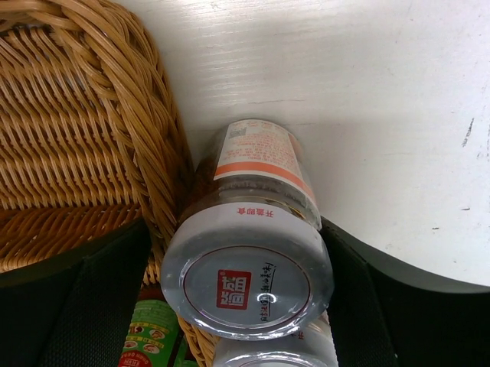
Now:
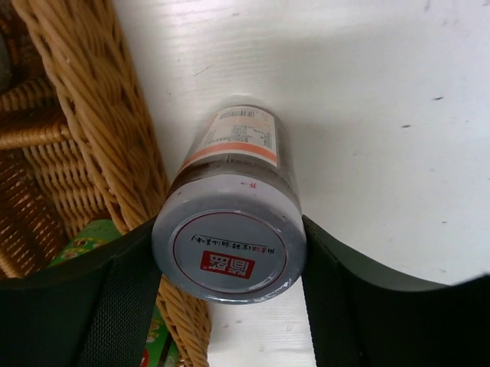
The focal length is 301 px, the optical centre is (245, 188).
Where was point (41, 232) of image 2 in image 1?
hidden
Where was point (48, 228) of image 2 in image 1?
hidden
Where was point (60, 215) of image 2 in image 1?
hidden
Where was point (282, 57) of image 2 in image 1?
[333, 173]
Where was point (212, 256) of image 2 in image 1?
moved
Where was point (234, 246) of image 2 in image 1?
moved
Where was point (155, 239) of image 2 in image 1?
on the gripper
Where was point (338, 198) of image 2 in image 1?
hidden
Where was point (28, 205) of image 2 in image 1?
hidden
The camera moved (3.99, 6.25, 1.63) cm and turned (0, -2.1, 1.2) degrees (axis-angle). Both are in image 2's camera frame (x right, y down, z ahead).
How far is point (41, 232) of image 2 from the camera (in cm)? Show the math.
In image 1: hidden, so can't triangulate
Depth: about 21.7 cm
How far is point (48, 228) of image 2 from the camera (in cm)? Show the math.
In image 1: hidden, so can't triangulate
Depth: about 22.3 cm
